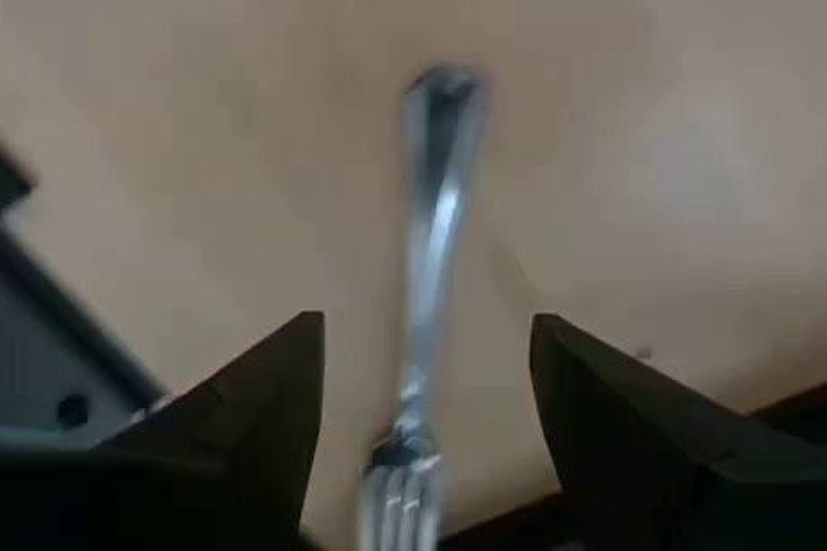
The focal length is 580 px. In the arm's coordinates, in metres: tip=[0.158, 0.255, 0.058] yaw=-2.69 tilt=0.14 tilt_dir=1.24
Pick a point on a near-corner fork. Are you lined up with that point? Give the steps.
Near-corner fork: at (417, 286)
Spot straight below the gripper: (431, 206)
Gap right in the image ≈ -0.002 m
Gap up in the image ≈ -0.026 m
Image right, in the arm's axes = (cos(yaw), sin(yaw)) = (cos(-2.69), sin(-2.69)) = (-0.900, -0.436)
Image up, in the arm's axes = (-sin(yaw), cos(yaw)) = (0.436, -0.900)
Move = gap right · image right + gap up · image up = -0.002 · (-0.900, -0.436) + (-0.026) · (0.436, -0.900) = (-0.010, 0.024) m
Goal = tip + move = (0.158, 0.255) + (-0.010, 0.024) = (0.148, 0.279) m
Distance to move = √((-0.010)² + 0.024²) = 0.026 m
Lined up (within 0.02 m)? 0.026 ≥ 0.02, so no
